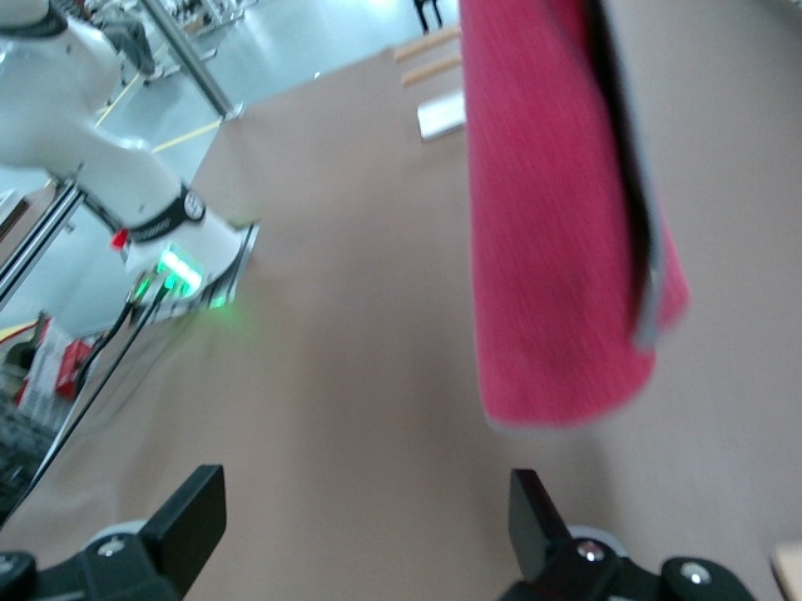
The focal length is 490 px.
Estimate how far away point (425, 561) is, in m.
0.428
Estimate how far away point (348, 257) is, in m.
0.735
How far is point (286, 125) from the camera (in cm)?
112.5
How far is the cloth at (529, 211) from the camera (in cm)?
21.2
